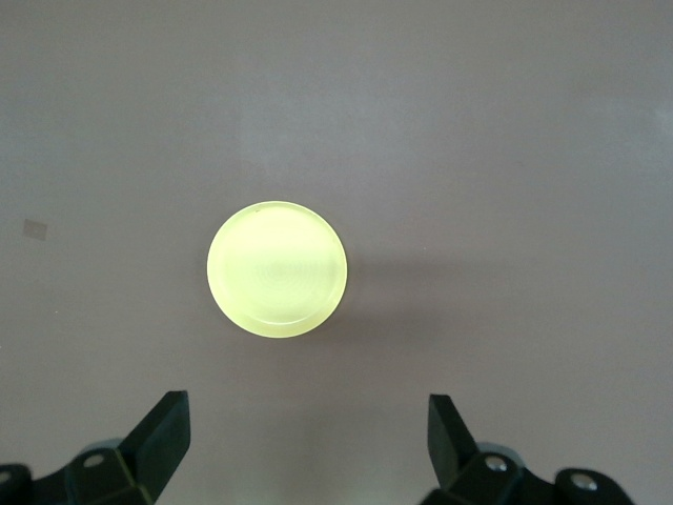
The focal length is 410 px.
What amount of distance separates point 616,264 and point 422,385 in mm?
320

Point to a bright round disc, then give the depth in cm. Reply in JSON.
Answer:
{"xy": [278, 268], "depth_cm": 55.5}

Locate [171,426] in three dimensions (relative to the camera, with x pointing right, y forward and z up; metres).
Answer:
(-0.056, 0.135, -0.058)

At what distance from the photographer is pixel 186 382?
1.907ft

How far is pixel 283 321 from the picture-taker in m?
0.564

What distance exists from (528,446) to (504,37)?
57.3 cm

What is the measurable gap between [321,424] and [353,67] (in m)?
0.495

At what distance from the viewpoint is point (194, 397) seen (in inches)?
23.01

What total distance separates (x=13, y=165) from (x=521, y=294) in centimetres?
70.8

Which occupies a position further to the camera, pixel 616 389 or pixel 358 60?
pixel 616 389

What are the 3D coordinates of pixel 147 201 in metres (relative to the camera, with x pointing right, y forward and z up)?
(-0.256, 0.543, 0.071)

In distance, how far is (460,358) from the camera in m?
0.579

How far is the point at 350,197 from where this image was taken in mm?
545

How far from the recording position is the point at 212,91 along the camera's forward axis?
20.57 inches

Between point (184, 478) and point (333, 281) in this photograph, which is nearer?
point (333, 281)

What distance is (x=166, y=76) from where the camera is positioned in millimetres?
519

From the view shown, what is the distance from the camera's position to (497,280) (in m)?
0.563
